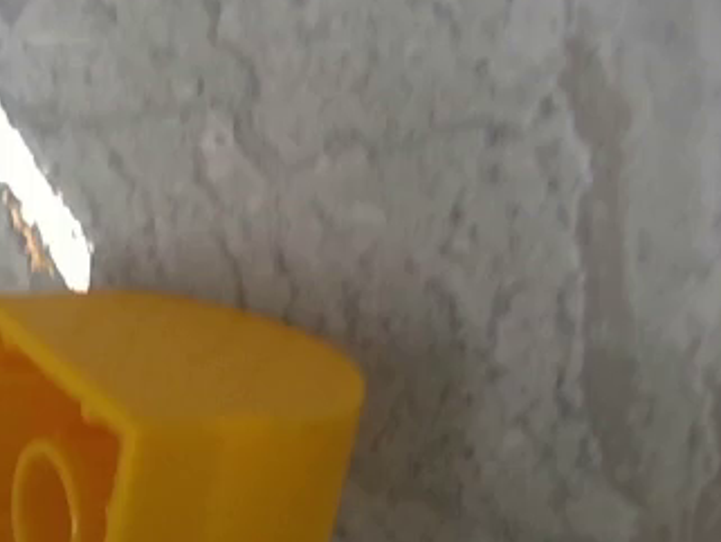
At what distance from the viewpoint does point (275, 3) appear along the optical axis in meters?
0.09

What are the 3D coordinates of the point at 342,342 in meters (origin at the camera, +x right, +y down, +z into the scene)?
(-0.002, 0.008, 0.093)

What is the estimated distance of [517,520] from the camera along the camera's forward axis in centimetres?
9.5

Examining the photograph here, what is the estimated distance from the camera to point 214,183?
91 mm

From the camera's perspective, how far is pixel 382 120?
8.9 cm

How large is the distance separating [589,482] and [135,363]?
5.0 cm

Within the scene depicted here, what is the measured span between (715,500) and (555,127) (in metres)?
0.04

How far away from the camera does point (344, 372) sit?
0.08 meters

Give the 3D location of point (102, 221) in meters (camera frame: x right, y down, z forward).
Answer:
(-0.028, -0.005, 0.093)

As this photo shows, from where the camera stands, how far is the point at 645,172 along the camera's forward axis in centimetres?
8.9

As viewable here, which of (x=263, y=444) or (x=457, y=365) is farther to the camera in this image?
(x=457, y=365)

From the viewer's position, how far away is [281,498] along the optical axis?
7.0 centimetres

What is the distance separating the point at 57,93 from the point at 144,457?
1.88 inches

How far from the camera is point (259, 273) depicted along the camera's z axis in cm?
9.2

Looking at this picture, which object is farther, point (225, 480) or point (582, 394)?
point (582, 394)

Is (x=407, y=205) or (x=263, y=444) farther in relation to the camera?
(x=407, y=205)

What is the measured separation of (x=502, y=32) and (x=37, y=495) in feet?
0.20

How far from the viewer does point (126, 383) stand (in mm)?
66

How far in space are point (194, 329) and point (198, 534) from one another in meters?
0.02

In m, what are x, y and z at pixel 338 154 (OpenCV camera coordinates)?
(-0.002, -0.012, 0.090)

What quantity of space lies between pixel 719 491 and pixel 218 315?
54mm
